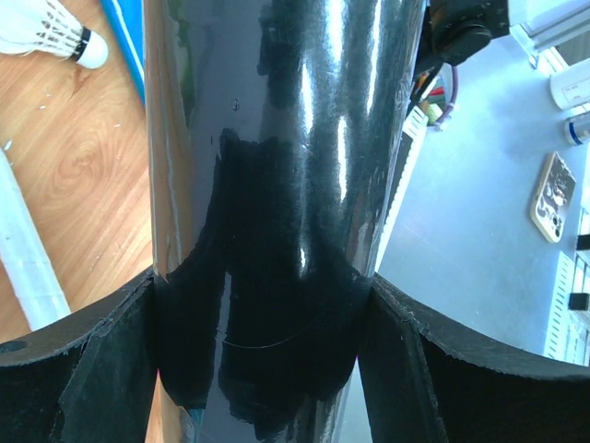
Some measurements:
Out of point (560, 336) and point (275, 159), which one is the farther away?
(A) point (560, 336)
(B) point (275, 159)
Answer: (A) point (560, 336)
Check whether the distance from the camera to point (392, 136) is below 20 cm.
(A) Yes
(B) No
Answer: (A) Yes
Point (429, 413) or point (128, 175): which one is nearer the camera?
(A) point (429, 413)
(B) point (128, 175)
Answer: (A) point (429, 413)
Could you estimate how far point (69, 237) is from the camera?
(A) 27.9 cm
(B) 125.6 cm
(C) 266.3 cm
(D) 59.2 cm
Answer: (A) 27.9 cm
